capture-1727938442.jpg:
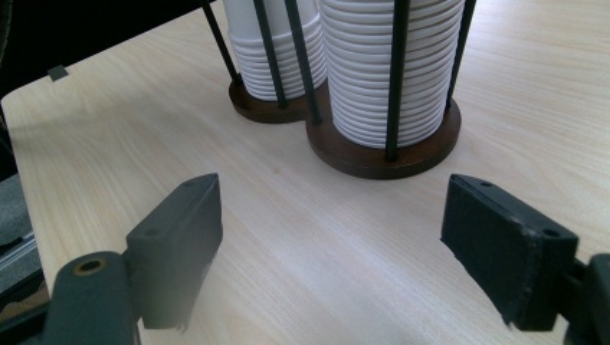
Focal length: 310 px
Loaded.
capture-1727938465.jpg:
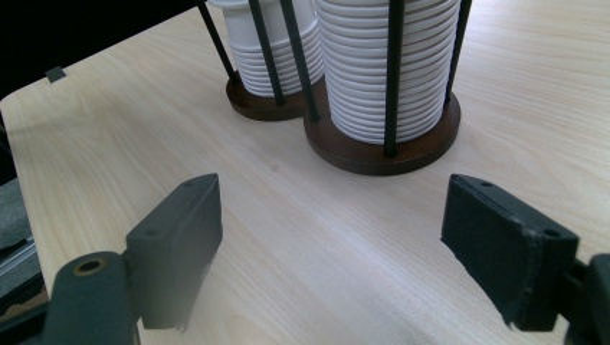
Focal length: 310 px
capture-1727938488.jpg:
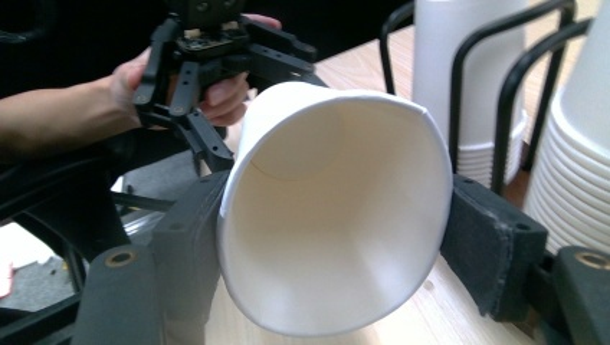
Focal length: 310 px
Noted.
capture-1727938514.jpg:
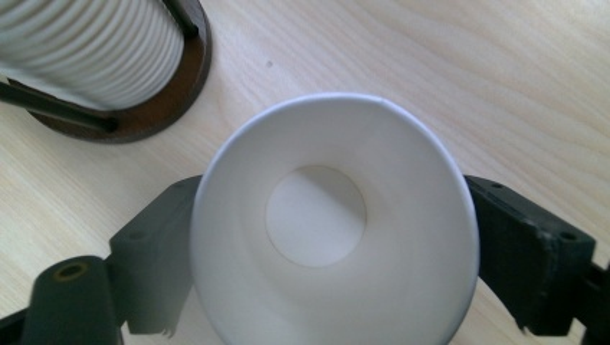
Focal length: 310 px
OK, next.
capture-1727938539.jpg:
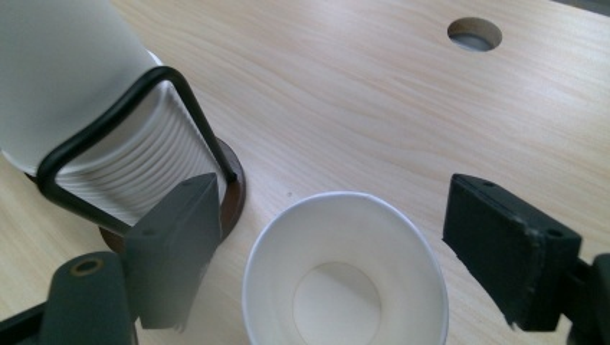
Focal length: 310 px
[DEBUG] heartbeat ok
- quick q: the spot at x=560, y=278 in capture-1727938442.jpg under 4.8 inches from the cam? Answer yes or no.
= Yes
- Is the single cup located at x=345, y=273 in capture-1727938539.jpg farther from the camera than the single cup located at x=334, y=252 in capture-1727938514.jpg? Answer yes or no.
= Yes
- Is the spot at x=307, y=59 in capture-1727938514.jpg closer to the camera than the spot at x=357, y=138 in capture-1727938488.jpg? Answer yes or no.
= No
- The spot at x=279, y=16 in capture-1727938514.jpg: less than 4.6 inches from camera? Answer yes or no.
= No
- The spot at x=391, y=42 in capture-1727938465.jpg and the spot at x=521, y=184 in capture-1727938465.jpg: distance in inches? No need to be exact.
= 4
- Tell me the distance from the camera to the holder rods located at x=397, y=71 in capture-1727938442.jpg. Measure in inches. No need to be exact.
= 6
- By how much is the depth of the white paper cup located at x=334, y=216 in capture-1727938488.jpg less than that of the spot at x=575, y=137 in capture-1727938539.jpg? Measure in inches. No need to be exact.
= 4
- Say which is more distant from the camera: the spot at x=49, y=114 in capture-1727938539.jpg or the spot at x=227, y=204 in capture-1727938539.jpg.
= spot at x=227, y=204 in capture-1727938539.jpg
